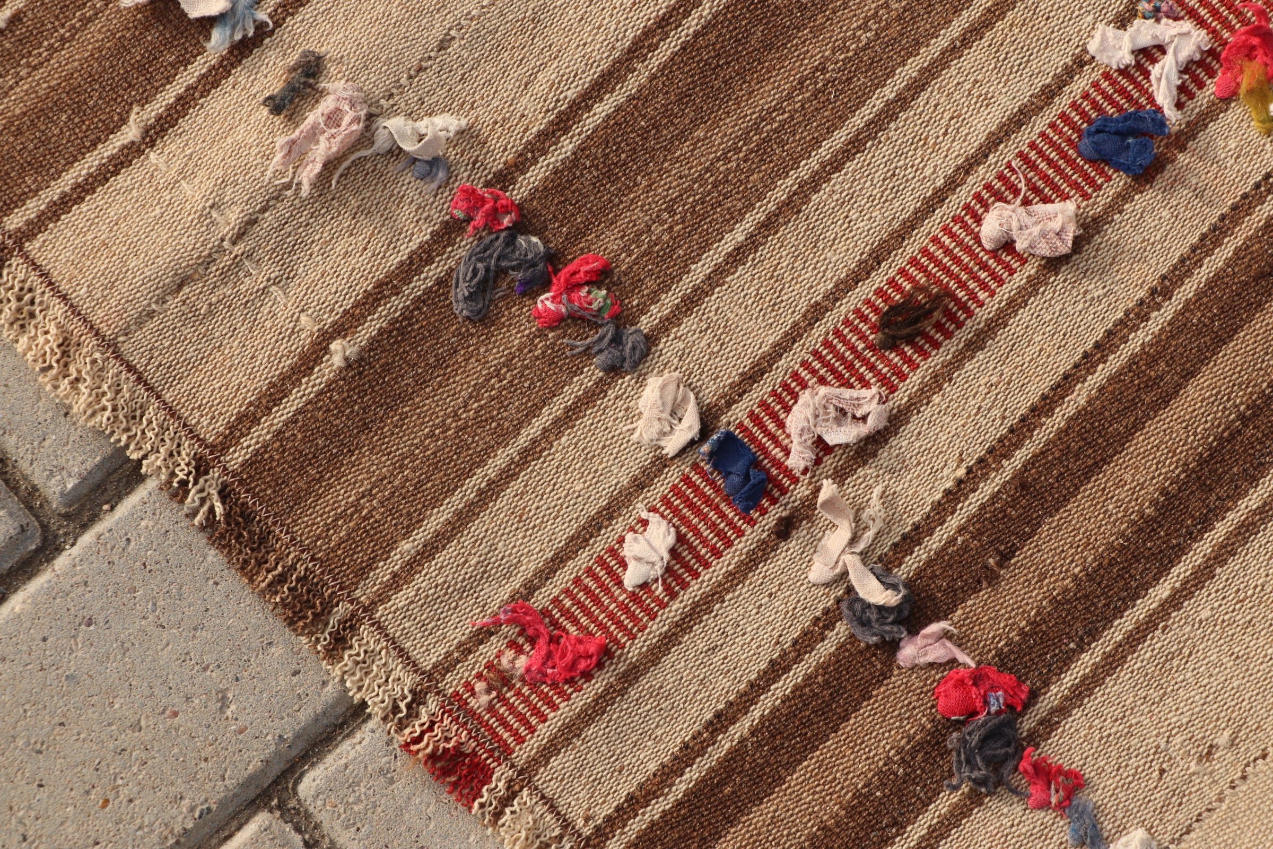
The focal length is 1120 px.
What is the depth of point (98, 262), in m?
0.629
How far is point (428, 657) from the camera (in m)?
0.629
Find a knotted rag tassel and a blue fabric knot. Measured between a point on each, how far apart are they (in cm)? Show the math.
Knotted rag tassel: pixel (411, 141), depth ≈ 63.4 cm
Blue fabric knot: pixel (1124, 139), depth ≈ 63.3 cm
Difference across the image ≈ 40.3 cm
Depth difference = 63.4 − 63.3 = 0.1 cm
Total distance = √(difference across the image² + depth difference²) = √(40.3² + 0.1²) = 40.3 cm
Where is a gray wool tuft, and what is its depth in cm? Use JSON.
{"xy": [490, 267], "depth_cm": 63.0}
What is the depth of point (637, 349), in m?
0.631
